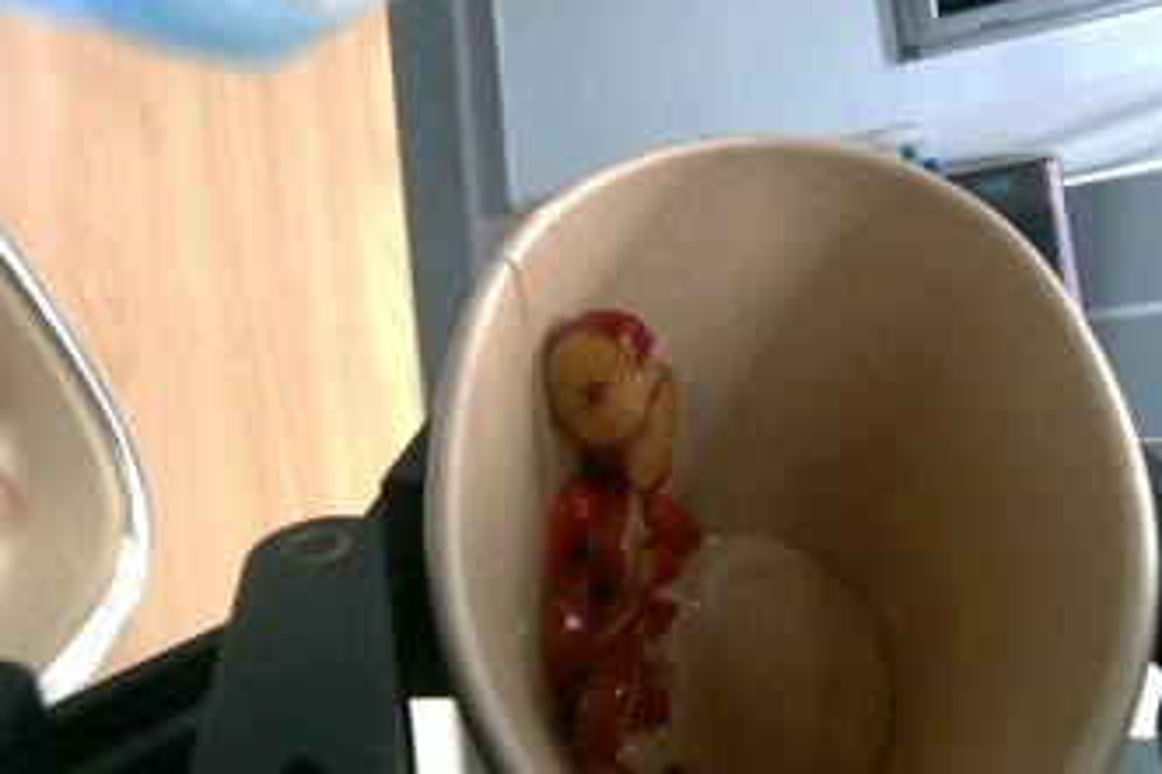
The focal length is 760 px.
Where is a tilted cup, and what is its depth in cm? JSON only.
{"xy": [785, 460], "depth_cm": 14.0}
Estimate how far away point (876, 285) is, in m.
0.11
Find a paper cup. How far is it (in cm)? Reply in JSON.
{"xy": [925, 422], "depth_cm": 10.8}
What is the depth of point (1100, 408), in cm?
7.8
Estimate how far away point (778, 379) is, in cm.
12.9
